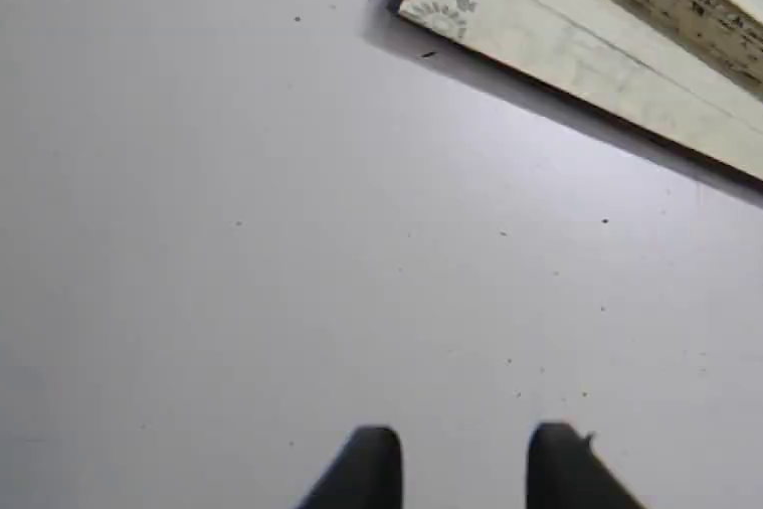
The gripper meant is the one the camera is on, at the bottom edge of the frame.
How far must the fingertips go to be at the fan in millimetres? About 237 mm
